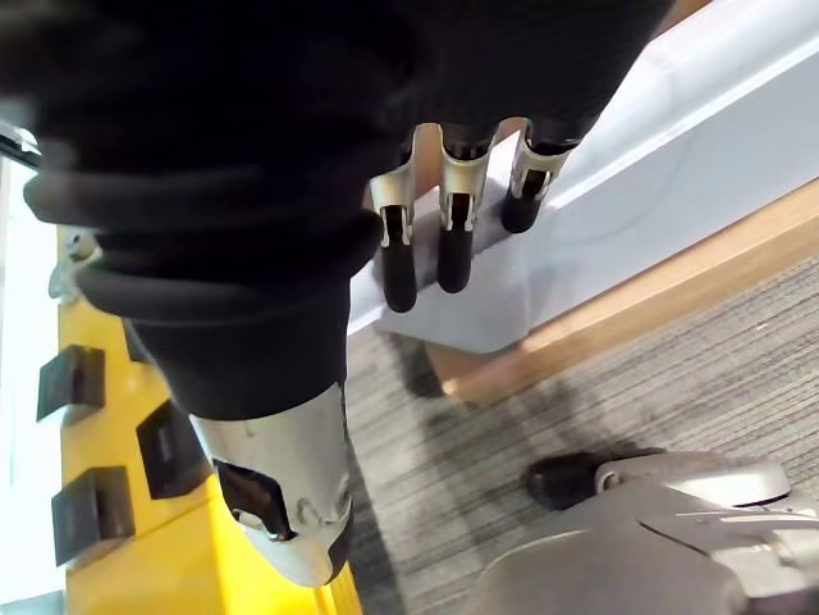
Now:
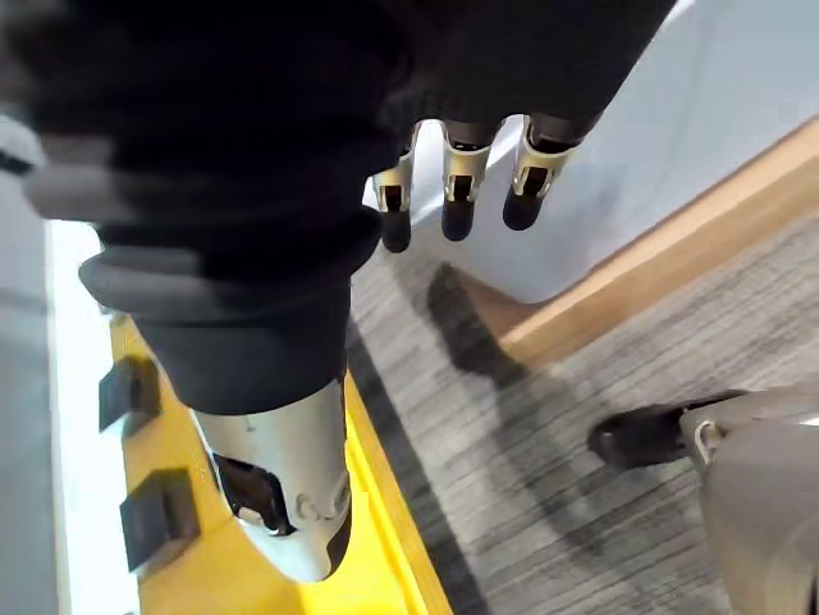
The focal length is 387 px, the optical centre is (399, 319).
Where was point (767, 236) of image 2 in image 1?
[705, 307]
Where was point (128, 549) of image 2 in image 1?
[57, 543]
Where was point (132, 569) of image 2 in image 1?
[59, 564]
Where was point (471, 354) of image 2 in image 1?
[425, 380]
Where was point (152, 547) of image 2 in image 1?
[82, 544]
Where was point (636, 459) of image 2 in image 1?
[562, 502]
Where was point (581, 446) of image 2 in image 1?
[514, 483]
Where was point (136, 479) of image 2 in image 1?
[71, 474]
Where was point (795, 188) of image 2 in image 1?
[730, 275]
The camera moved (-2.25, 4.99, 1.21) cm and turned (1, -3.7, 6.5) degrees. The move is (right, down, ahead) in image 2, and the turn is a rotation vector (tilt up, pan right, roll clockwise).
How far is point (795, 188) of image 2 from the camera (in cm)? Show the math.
Same point in image 1: (730, 275)
Lens distortion: small
Corrected for the turn = (730, 275) rotated by (-1, 3.7, -6.5) degrees = (767, 239)
Disparity in y = 239 - 188 = 51 px
Pixels from centre = 239 - 319 = -80 px
Depth = (focal length * move down - pixels from centre * move ahead) / disparity = (387 * 4.99 - (-80) * 1.21) / 51 = (1931.13 - (-96.8)) / 51 = 2027.93 / 51 = 39.8 cm
